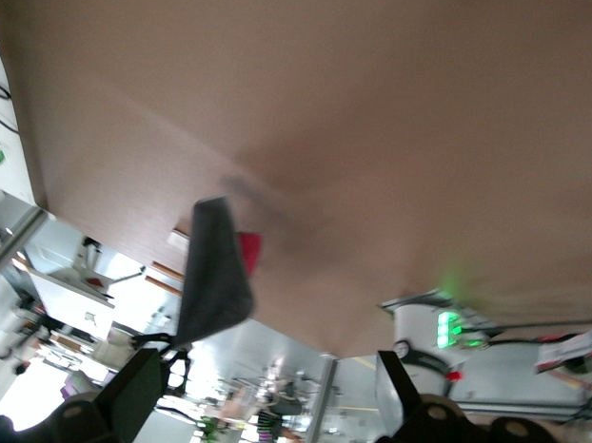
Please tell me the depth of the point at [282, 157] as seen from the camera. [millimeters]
Roughly 601 mm from the viewpoint.

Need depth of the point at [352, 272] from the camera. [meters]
I'd say 0.841 m.

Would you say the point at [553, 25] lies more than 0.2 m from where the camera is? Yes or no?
yes

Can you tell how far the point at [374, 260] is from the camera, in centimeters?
Maybe 77.4 cm.

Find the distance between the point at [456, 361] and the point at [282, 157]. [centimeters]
Roughly 61.9 cm.

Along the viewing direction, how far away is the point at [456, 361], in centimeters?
83.0 cm.

